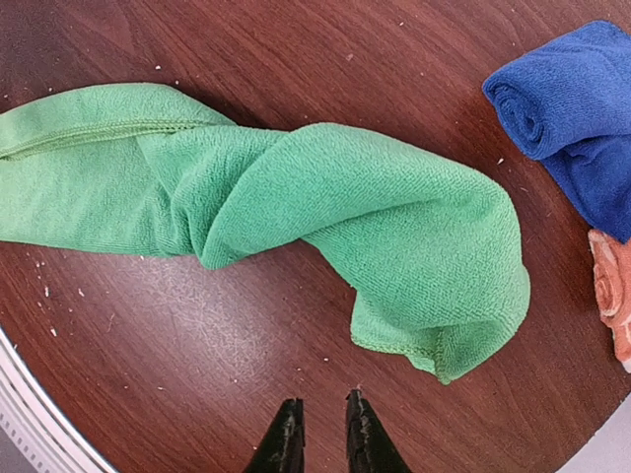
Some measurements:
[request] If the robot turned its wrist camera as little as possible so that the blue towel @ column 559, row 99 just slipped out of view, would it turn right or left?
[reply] left
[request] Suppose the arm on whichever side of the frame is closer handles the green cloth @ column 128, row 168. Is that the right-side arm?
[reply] no
